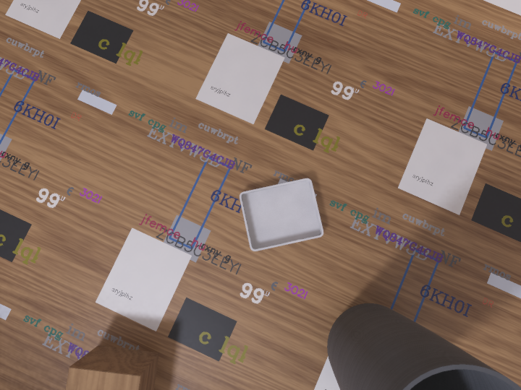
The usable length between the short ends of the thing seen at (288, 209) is 3.0 inches.
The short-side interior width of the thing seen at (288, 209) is 2.4 inches.
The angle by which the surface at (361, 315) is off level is 88 degrees.
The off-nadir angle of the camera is 5 degrees.
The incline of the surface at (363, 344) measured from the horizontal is 89 degrees.
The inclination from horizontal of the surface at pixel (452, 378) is 88 degrees.
